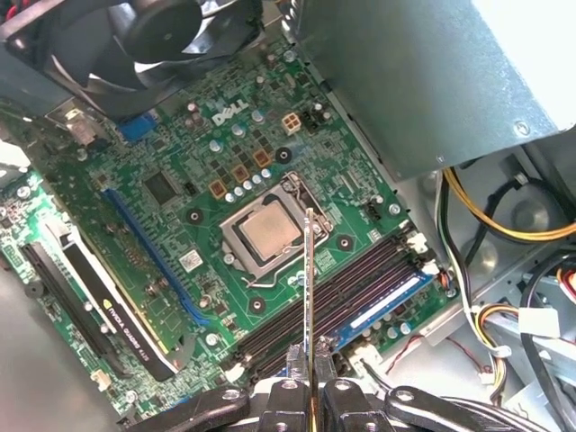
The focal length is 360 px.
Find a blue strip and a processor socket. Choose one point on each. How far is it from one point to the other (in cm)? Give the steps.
Blue strip: pixel (111, 193), depth ~ 23.4 cm
Processor socket: pixel (265, 233), depth ~ 24.5 cm
Offset across the image ~ 10.4 cm
Depth offset = 24.5 - 23.4 = 1.1 cm
Distance = sqrt(offset across the image**2 + depth offset**2) = sqrt(10.4**2 + 1.1**2) = 10.5 cm
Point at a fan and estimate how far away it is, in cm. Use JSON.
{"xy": [122, 54], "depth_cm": 15.5}
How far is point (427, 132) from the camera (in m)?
0.187
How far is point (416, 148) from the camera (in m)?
0.208
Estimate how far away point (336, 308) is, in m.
0.246
